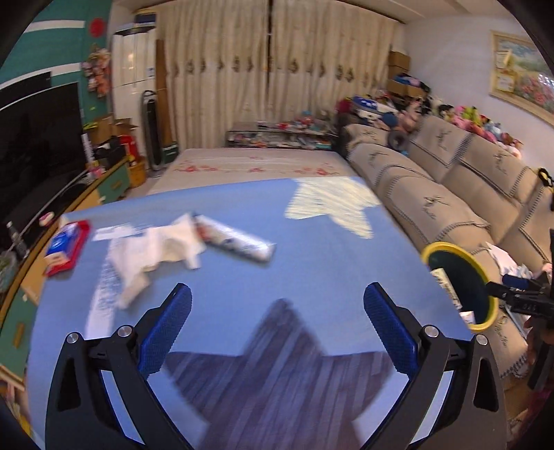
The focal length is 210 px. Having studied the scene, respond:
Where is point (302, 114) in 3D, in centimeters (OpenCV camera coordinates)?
(35.9, -148.0, 247.9)

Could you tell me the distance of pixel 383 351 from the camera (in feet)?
0.578

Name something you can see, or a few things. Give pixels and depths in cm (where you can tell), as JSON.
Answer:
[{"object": "beige sofa", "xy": [450, 179], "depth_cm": 124.0}, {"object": "silver wrapper tube", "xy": [239, 240], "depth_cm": 26.0}, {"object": "yellow-rimmed dark bin", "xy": [461, 273]}]

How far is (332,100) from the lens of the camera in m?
2.300

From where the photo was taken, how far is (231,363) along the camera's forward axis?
16.5 cm

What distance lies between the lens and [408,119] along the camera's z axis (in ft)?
5.703

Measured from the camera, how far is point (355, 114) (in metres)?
2.028

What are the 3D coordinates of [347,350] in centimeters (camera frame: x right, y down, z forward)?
(7.3, 12.3, 18.1)

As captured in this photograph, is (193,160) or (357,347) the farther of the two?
(193,160)

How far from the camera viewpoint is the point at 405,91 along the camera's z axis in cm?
167.7

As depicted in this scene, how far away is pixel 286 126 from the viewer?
233.8 centimetres

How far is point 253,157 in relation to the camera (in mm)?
2031

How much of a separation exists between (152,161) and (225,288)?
2331mm

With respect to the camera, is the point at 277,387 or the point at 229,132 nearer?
the point at 277,387

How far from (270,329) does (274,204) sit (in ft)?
0.696

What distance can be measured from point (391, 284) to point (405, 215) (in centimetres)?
112.6

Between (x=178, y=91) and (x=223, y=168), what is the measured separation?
1.385 m

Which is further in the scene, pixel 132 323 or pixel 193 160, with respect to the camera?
pixel 193 160
